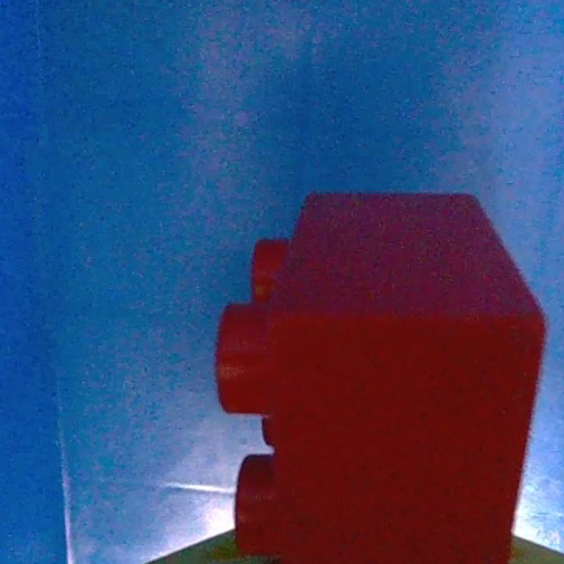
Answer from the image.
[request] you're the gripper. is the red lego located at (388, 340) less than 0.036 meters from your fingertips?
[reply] No.
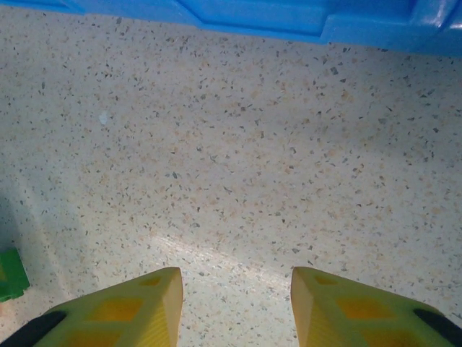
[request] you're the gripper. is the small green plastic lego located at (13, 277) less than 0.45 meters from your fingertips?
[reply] Yes.
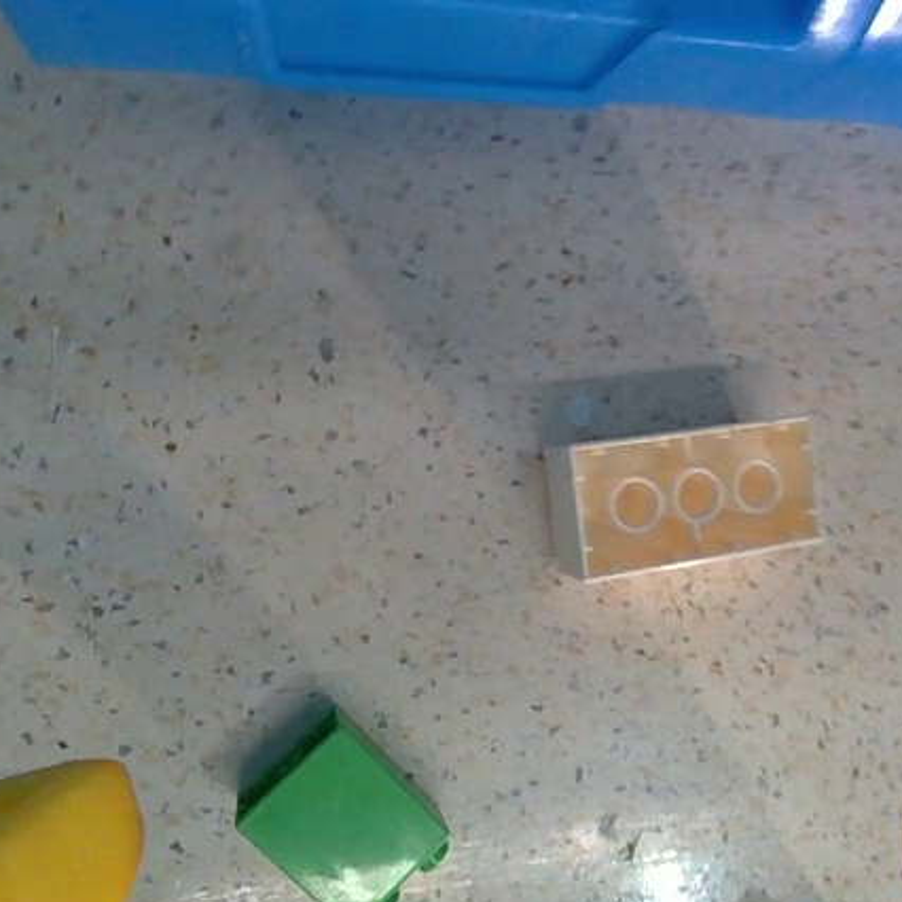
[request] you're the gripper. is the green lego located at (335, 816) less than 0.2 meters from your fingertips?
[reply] Yes.
